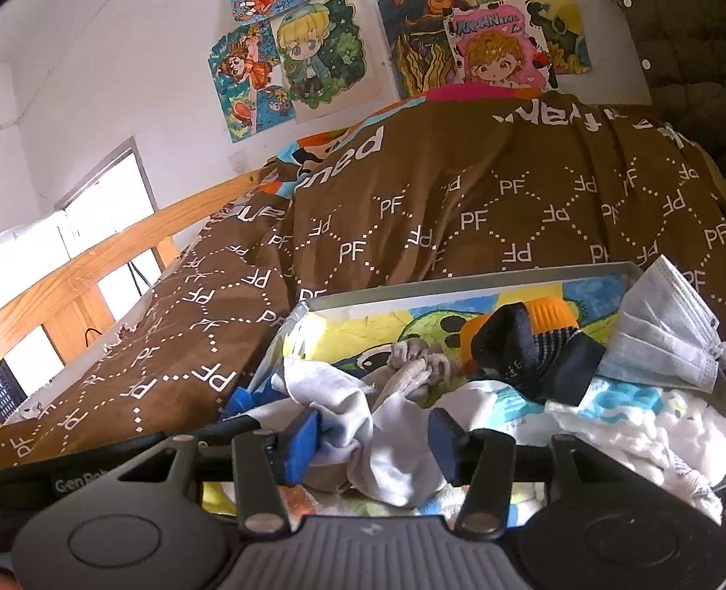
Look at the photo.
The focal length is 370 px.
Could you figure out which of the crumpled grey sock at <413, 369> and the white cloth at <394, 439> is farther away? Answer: the crumpled grey sock
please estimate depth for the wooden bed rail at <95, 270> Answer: approximately 46.9 cm
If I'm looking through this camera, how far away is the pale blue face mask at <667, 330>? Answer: approximately 16.8 cm
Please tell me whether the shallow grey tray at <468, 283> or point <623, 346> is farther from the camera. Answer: the shallow grey tray at <468, 283>
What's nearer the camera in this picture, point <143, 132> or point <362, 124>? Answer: point <362, 124>
